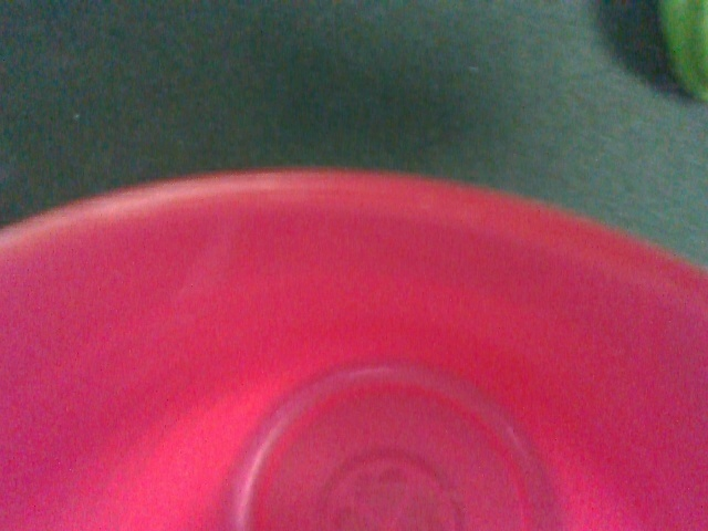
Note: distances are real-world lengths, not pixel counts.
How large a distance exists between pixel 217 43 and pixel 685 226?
127mm

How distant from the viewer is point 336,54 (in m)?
0.173

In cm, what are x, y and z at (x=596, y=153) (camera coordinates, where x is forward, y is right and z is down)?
(17.1, 6.1, -2.9)

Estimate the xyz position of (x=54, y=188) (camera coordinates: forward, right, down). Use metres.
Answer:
(0.175, -0.077, -0.020)

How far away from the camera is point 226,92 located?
17.3cm

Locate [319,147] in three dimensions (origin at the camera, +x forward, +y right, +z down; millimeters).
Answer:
(173, -9, -31)

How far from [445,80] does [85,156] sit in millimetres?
94

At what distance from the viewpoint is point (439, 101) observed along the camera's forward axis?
6.78 inches

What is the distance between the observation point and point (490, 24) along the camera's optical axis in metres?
0.171

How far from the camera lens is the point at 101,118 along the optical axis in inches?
6.86

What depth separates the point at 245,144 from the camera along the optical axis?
6.84 inches

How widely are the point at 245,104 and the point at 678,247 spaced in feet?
0.380

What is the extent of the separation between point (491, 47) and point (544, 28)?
0.014m

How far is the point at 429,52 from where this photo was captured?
0.564 ft

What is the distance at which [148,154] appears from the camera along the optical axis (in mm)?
174

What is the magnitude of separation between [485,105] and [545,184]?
2.5cm

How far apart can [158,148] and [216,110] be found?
1.8 centimetres

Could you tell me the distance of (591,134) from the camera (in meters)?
0.171
